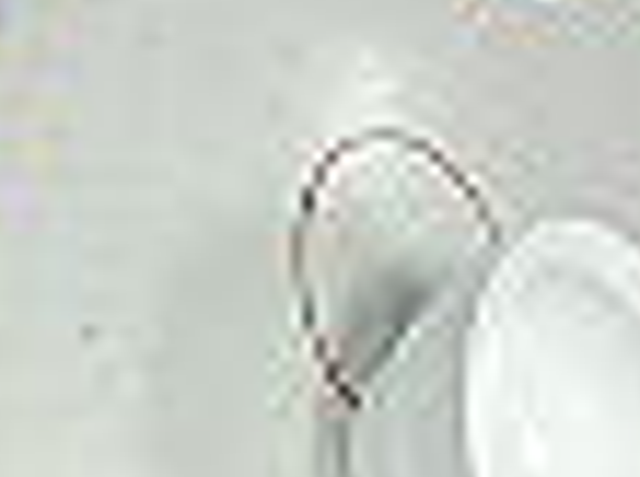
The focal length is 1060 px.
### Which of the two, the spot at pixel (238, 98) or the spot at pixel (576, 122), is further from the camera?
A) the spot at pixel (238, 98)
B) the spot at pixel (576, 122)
B

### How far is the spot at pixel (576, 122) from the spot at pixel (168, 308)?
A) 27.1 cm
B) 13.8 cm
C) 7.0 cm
A

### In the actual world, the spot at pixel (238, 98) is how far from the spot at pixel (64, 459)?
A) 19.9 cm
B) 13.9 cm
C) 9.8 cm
B

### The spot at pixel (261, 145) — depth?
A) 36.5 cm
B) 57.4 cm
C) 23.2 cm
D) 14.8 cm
A

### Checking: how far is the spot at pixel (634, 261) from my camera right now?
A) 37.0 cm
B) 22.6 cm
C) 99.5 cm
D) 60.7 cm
A

